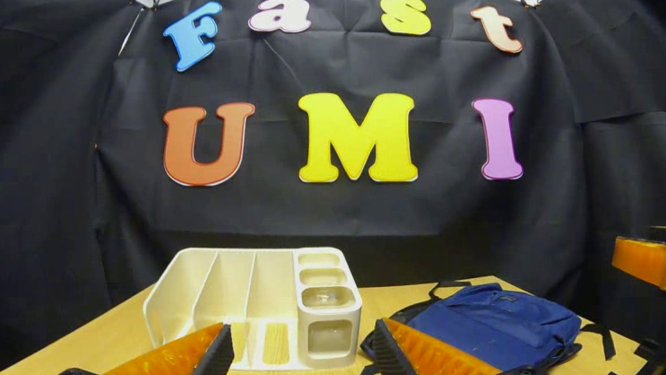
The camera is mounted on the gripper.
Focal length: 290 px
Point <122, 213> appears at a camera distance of 0.753 metres.
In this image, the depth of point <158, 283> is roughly 0.386 metres.
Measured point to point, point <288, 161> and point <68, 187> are 0.728 metres apart.
